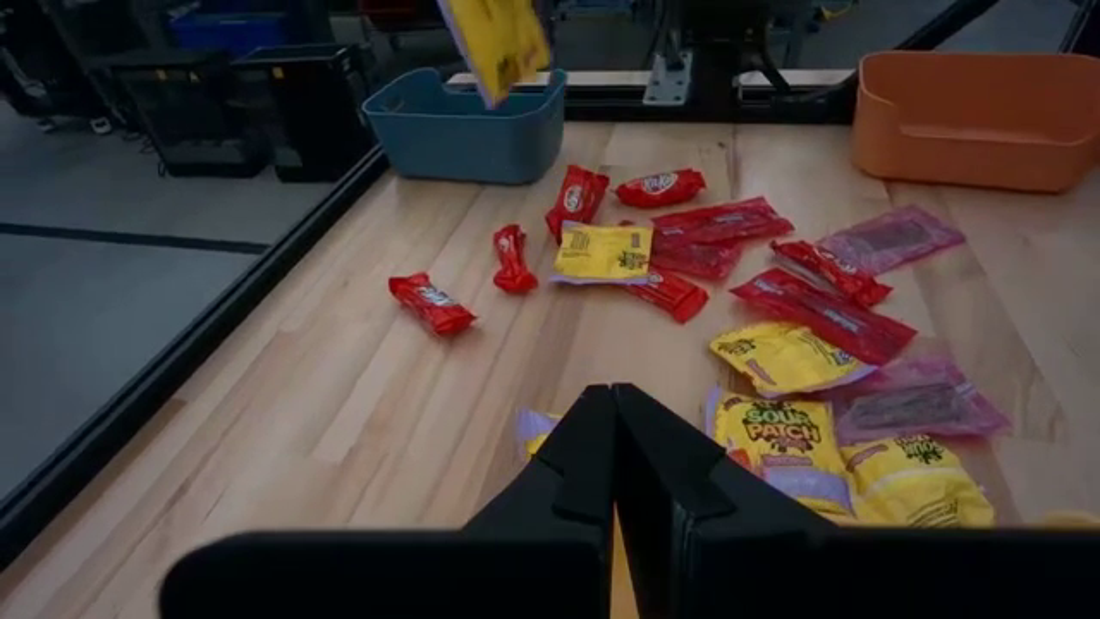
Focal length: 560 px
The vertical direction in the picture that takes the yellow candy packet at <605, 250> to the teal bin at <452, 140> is up.
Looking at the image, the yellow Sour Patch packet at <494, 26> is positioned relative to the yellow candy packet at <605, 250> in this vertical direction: up.
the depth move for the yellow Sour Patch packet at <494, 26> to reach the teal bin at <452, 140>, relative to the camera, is farther
